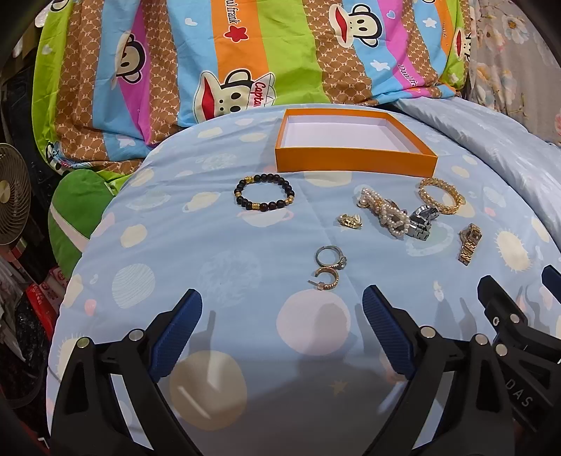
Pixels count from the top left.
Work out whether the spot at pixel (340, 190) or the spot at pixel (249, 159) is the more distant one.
spot at pixel (249, 159)
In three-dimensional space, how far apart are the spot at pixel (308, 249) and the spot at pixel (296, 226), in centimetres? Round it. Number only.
3
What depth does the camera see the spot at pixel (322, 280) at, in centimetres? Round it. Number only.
15
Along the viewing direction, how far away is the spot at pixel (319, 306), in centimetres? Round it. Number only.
14
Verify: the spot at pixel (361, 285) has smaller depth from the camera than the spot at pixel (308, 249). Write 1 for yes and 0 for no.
1
